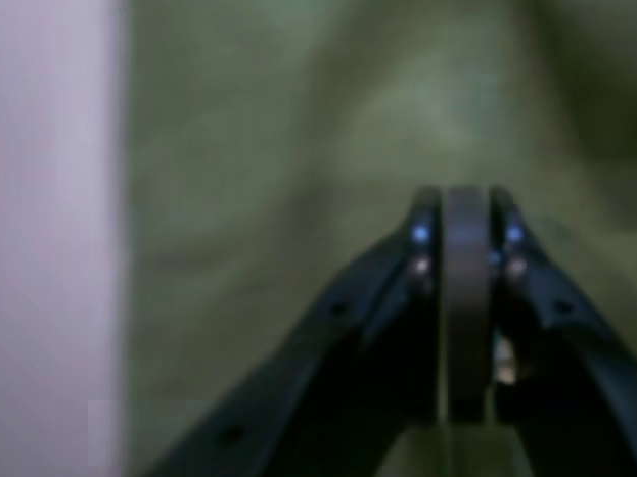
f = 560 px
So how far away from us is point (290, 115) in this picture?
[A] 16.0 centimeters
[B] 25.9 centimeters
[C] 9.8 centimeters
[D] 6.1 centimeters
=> A
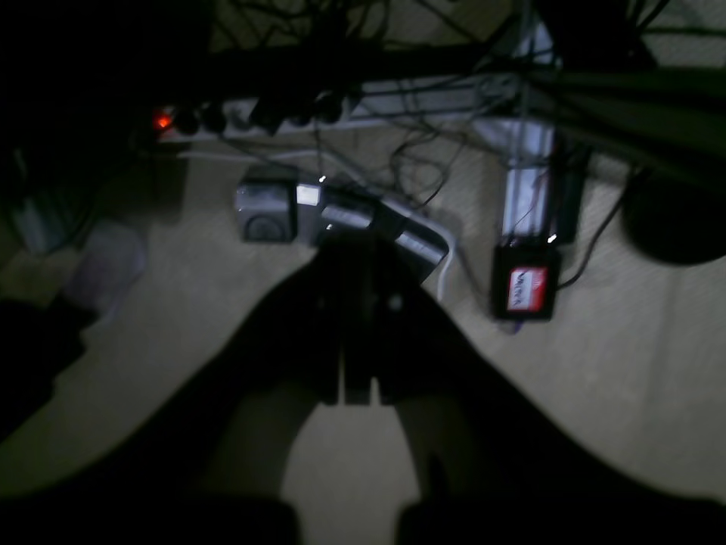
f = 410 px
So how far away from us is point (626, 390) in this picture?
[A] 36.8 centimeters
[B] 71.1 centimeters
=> A
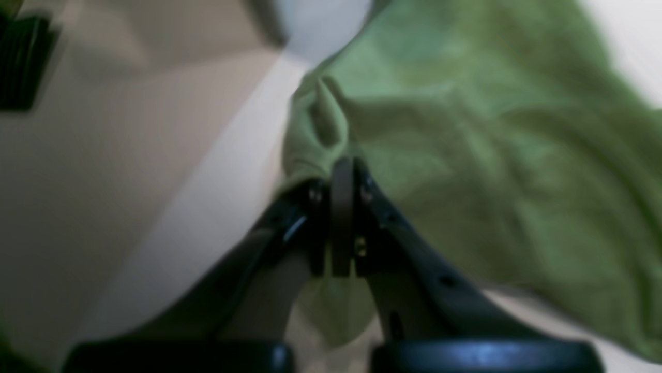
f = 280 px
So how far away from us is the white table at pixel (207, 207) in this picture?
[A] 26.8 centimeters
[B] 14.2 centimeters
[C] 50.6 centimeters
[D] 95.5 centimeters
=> A
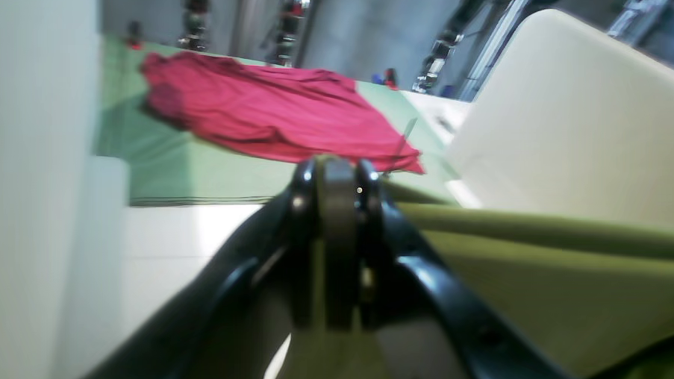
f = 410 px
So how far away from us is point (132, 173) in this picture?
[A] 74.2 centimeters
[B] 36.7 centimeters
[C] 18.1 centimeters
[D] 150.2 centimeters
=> A
